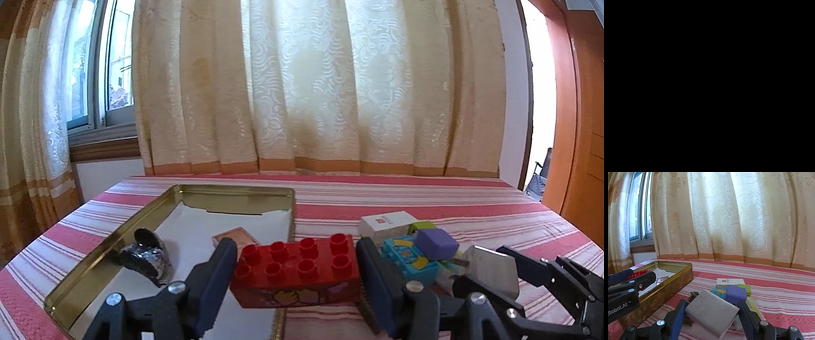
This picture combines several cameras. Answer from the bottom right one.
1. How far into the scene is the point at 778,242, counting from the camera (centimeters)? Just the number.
45
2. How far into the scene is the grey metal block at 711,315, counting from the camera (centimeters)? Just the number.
9
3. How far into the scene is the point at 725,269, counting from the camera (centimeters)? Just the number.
44
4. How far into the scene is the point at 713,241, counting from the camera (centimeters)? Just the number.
57
